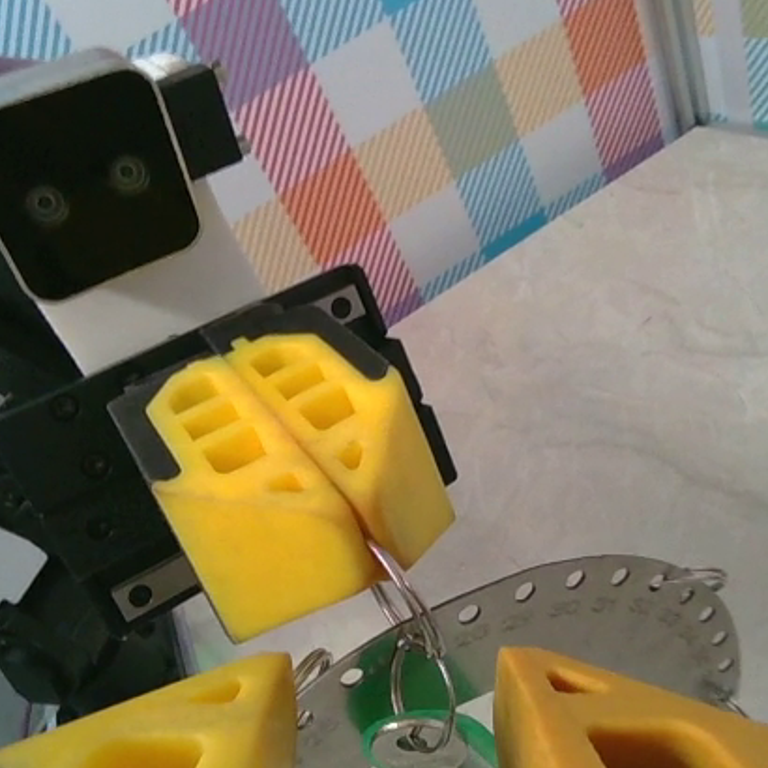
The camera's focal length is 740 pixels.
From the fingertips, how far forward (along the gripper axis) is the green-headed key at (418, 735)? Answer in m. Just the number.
0.030
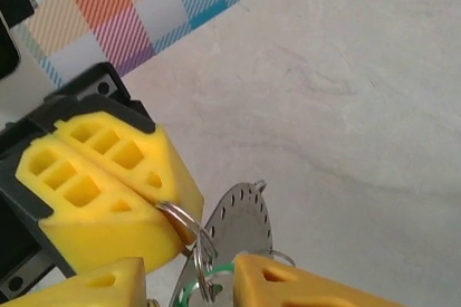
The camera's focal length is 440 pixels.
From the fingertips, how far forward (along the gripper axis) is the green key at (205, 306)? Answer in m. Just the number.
0.016
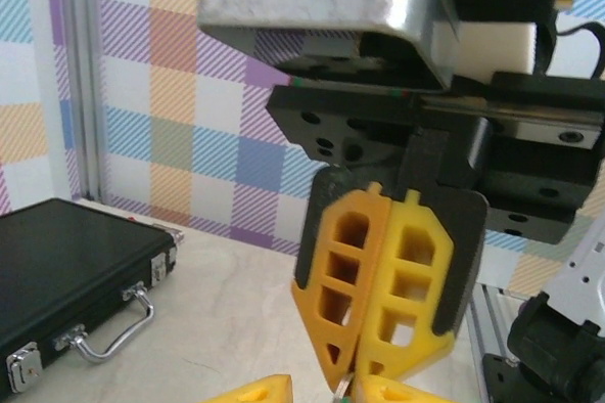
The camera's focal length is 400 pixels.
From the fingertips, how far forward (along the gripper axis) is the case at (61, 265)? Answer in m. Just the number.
0.314
